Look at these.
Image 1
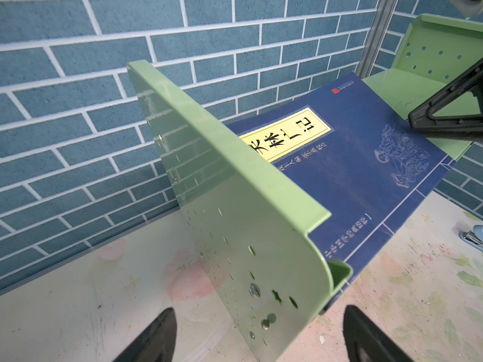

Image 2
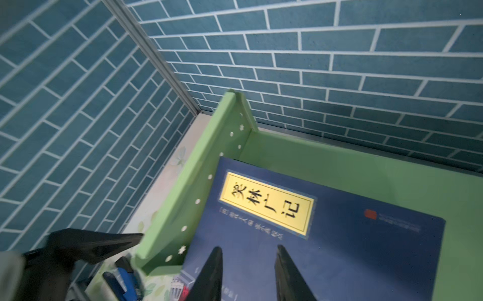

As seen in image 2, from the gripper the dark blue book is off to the right.
